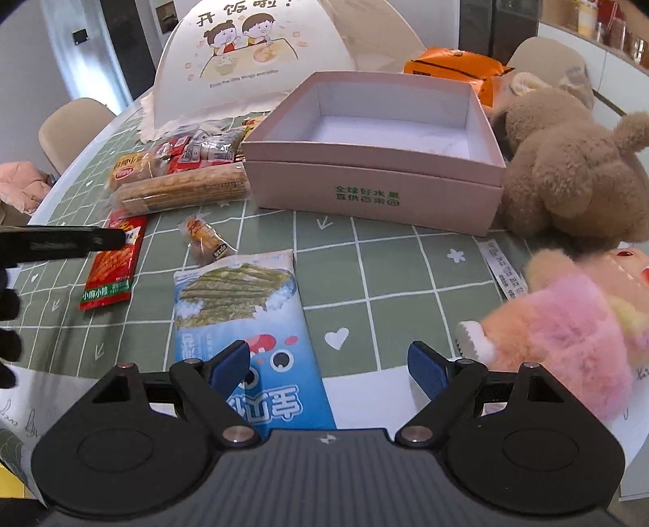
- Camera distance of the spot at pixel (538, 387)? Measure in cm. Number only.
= 7.1
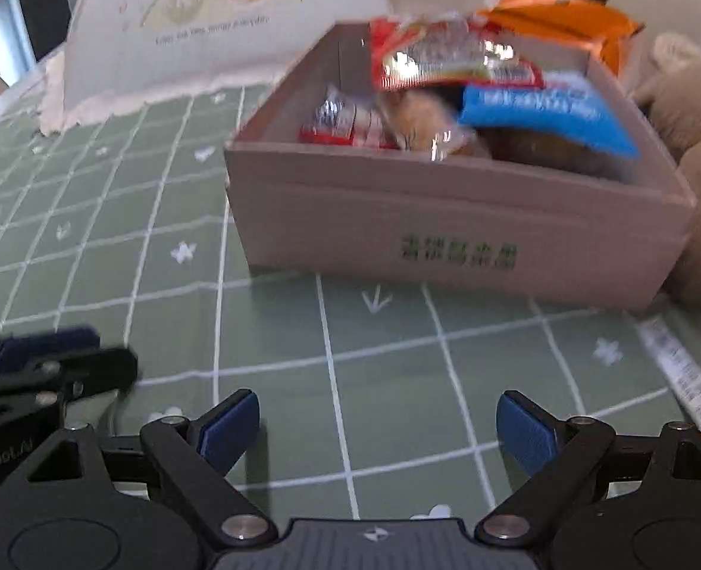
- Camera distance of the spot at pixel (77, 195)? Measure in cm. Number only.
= 28.1
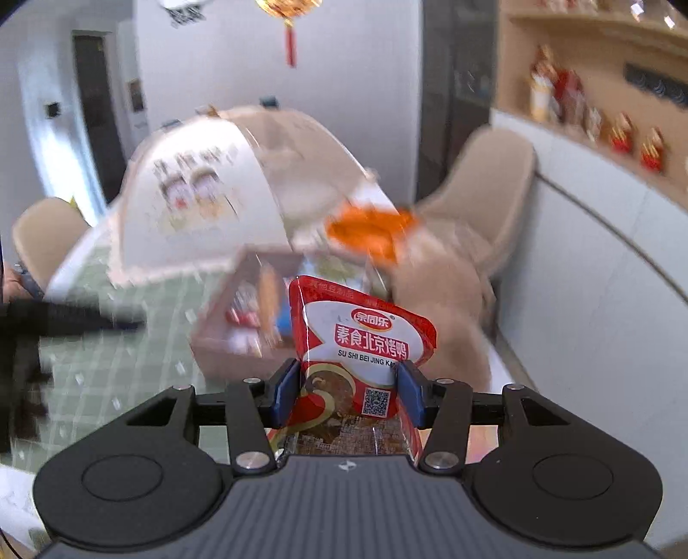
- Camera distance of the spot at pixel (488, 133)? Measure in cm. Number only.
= 114.0
